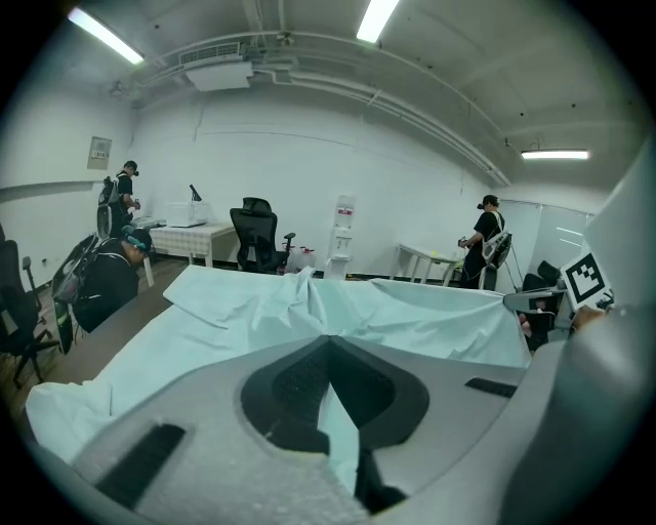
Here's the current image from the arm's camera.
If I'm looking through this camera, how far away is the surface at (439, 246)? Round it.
It's 2.8 m away.
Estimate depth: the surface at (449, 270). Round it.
Maybe 1.9 m.
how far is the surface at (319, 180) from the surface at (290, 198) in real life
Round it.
I'd say 0.5 m.
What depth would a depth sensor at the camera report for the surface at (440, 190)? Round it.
Its depth is about 2.5 m.
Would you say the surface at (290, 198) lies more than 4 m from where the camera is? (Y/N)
N
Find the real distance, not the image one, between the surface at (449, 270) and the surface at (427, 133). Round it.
It comes to 2.5 m.
